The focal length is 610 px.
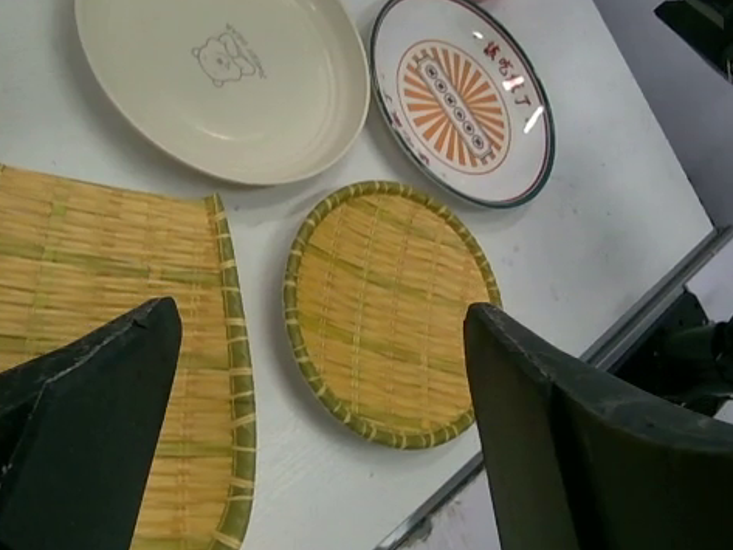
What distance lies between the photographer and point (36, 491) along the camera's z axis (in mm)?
83

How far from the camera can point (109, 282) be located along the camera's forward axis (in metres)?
0.30

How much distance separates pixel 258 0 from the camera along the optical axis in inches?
16.76

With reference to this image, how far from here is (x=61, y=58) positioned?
1.099 feet

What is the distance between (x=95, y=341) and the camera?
4.32 inches

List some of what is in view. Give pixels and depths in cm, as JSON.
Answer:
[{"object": "round bamboo plate", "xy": [391, 310], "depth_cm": 41.4}]

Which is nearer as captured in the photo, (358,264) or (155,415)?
(155,415)

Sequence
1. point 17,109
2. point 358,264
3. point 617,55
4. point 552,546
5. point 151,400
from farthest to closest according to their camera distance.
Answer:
1. point 617,55
2. point 358,264
3. point 17,109
4. point 151,400
5. point 552,546

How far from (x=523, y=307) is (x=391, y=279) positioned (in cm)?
13.9

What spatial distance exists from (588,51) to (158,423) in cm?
66.9

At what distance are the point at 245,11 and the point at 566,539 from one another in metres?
0.41

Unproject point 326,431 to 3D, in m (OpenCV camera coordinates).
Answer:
(-0.025, 0.095, 0.374)

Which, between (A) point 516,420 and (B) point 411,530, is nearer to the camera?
(A) point 516,420

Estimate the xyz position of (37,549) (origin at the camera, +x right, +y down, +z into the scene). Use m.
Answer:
(-0.046, 0.038, 0.084)

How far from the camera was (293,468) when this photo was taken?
0.36m

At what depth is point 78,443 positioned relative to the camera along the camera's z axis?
96mm

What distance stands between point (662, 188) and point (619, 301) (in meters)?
0.18

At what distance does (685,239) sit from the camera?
0.68m
